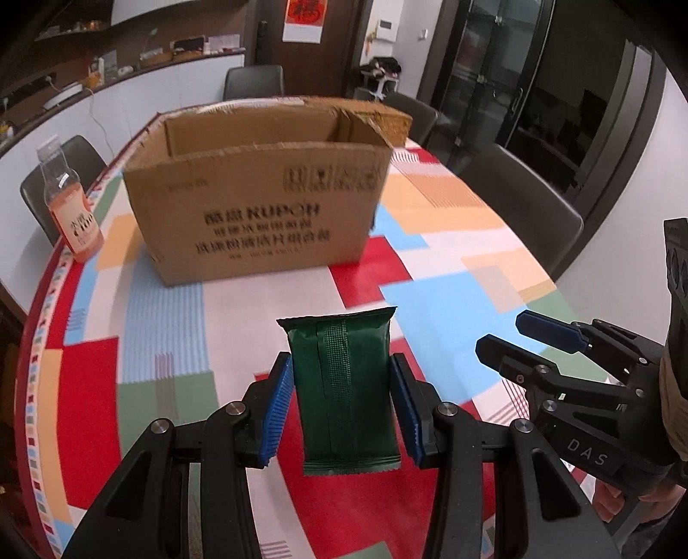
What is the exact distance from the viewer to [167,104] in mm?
1200

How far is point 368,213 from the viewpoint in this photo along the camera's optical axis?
0.251 meters

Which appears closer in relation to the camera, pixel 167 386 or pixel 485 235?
pixel 167 386

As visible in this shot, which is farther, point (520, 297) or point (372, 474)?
point (520, 297)

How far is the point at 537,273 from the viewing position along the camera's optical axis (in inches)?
15.09

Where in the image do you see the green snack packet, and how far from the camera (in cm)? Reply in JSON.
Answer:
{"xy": [346, 391], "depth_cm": 11.6}

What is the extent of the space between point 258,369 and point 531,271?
456 millimetres

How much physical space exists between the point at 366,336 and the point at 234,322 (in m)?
0.169

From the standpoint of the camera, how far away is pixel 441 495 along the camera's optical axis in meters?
0.046

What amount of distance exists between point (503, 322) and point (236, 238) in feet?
1.083

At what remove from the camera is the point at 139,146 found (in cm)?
16.2

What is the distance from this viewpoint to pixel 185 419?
17.8 centimetres

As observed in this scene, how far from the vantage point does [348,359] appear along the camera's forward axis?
11.9 centimetres

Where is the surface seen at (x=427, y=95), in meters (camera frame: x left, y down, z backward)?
(-0.641, -1.465, -1.484)

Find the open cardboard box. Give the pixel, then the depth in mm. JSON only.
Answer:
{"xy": [257, 201], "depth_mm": 205}

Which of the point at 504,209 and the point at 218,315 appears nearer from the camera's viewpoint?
the point at 218,315

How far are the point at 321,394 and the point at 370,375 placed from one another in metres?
0.024

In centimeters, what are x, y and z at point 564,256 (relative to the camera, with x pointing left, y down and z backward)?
(-50.1, -8.1, -43.2)

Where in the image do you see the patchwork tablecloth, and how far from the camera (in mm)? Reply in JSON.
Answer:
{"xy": [180, 318], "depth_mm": 235}

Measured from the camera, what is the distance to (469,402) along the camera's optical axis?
22.6cm
